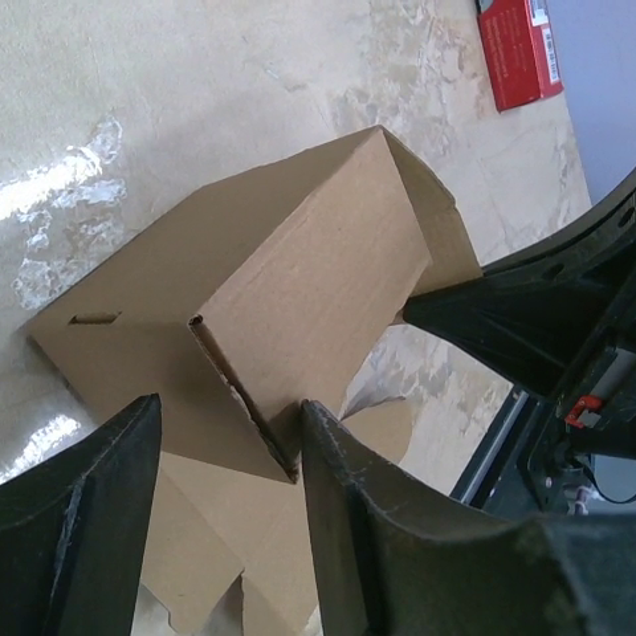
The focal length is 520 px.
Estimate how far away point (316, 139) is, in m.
0.31
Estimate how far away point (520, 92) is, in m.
0.44
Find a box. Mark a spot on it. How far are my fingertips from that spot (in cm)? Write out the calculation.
Where the fingertips would meet: pixel (229, 407), depth ≈ 14.8 cm
Box: pixel (516, 29), depth ≈ 42.5 cm
Ahead = object depth - fingertip depth = 42.5 - 14.8 = 27.7 cm
Right of the fingertips ≈ 22.3 cm
Down from the fingertips ≈ -26.8 cm
Distance = √(ahead² + right² + down²) = √(27.7² + 22.3² + (-26.8)²) = 44.5 cm
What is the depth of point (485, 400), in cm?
43.4
